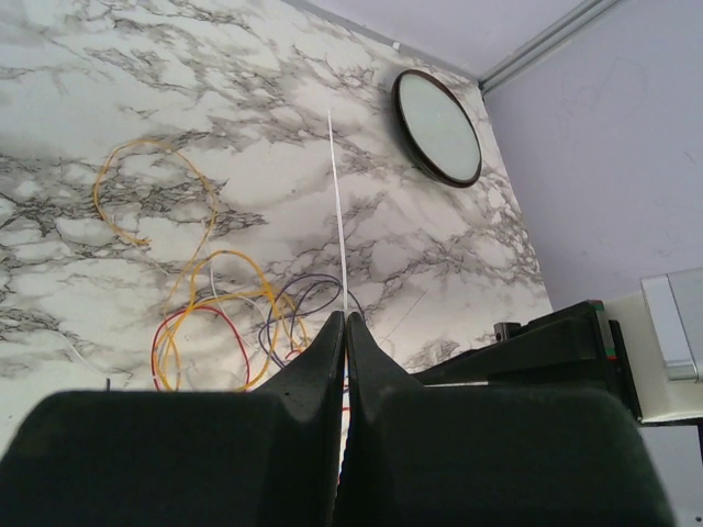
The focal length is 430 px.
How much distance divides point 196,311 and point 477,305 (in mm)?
414

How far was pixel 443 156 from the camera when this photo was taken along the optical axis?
66.1 centimetres

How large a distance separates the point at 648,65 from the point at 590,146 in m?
0.151

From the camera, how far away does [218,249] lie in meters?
0.399

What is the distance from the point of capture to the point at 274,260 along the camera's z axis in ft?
1.424

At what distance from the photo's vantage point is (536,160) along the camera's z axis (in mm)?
868

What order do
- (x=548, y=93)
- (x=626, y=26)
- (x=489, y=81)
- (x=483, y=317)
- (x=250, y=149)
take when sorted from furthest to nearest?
(x=489, y=81) > (x=548, y=93) > (x=626, y=26) > (x=483, y=317) > (x=250, y=149)

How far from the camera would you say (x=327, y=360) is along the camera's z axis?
3.84 inches

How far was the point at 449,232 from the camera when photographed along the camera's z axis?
645mm

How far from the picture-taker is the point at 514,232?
2.548ft

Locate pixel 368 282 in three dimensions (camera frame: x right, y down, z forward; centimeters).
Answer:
(2.0, 2.1, 50.8)

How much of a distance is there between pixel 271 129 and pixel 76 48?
0.192m

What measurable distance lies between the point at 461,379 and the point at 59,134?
35.6 cm

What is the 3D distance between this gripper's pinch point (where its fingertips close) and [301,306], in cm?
29.2

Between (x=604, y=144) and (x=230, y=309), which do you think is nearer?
(x=230, y=309)

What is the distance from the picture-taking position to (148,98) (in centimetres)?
40.1

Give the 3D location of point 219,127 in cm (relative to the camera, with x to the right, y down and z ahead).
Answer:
(-13.6, -14.1, 44.1)

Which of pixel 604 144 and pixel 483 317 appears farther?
pixel 604 144

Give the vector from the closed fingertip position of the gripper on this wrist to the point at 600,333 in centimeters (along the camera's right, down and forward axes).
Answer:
(12.9, 1.6, 6.1)

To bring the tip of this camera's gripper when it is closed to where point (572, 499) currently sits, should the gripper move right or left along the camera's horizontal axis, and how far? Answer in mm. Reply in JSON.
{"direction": "right", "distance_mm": 21}

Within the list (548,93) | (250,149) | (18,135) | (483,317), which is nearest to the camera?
(18,135)

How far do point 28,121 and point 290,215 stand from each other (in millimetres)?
236

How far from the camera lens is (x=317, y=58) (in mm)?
576

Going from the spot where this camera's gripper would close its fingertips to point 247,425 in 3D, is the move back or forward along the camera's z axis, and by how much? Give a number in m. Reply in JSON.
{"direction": "back", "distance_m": 0.117}

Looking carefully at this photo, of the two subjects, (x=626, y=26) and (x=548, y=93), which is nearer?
(x=626, y=26)

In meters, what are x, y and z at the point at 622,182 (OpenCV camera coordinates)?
(0.481, -0.146, 0.755)

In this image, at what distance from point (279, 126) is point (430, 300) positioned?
288mm
